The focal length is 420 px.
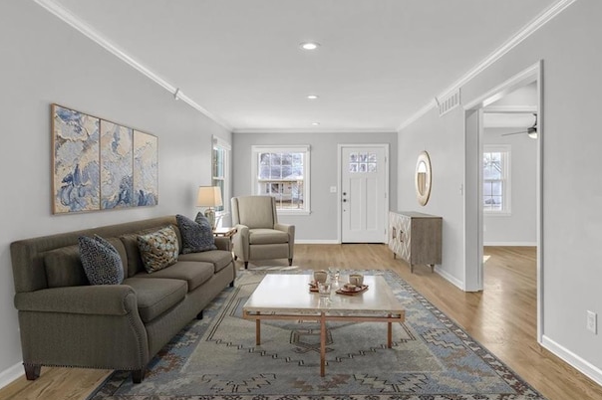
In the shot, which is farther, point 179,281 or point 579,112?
point 179,281

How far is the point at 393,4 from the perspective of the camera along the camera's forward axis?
284 centimetres

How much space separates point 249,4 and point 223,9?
0.20m

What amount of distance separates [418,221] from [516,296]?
4.98 feet

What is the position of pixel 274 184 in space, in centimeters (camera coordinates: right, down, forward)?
(-54, -32, 862)

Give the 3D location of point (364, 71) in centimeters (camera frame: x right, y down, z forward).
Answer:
(66, -134, 437)

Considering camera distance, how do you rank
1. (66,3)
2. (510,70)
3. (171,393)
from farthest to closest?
(510,70), (66,3), (171,393)

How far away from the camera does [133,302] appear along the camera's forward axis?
2423mm

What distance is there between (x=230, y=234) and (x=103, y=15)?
120 inches

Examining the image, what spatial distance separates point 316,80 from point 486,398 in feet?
11.7

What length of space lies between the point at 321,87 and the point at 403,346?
319 cm

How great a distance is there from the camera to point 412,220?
555 centimetres

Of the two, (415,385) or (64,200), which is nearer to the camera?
(415,385)

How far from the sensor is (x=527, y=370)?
102 inches

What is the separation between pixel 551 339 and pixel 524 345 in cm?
19

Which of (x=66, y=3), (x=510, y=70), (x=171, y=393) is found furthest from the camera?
(x=510, y=70)

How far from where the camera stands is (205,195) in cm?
560

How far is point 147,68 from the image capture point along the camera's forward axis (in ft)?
13.9

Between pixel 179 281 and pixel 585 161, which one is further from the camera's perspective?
pixel 179 281

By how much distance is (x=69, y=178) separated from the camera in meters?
3.02

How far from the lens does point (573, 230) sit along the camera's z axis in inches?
105

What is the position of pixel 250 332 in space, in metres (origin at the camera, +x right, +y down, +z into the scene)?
(-0.40, 1.05, 3.31)

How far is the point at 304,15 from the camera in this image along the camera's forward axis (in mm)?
3023
